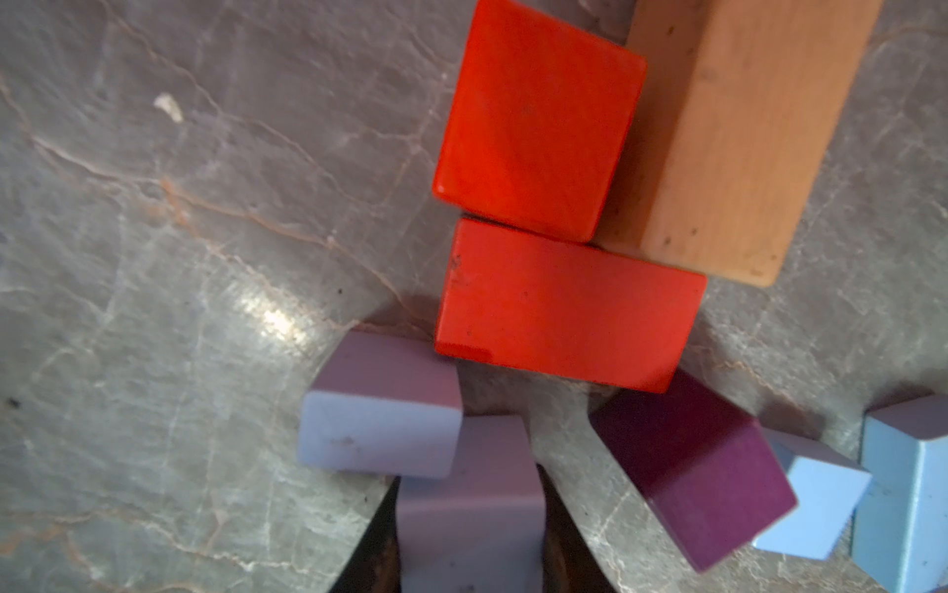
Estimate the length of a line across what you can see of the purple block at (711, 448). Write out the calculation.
Actual size ≈ 2.8 cm
Endpoints: (644, 496), (754, 418)
Apparent size = √((754 - 644)² + (496 - 418)²) = 135 px
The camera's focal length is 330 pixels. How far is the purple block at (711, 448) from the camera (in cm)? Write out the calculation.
Distance from the camera = focal length · actual size / apparent size = 330 · 2.8 / 135 = 6.8 cm
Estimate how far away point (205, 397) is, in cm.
8.7
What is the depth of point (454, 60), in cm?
7.6
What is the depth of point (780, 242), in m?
0.062
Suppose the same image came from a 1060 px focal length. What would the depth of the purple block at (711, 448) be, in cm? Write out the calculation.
Distance from the camera = focal length · actual size / apparent size = 1060 · 2.8 / 135 = 22.0 cm
